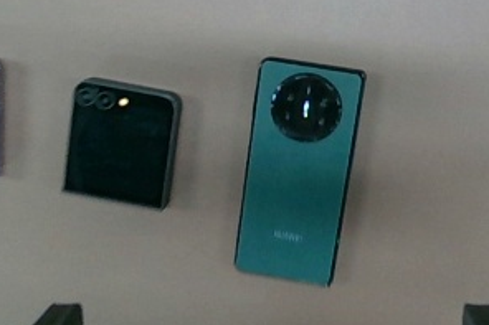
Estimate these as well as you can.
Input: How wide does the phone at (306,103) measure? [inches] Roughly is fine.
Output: 3
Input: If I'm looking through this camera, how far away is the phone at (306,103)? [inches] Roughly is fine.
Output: 17
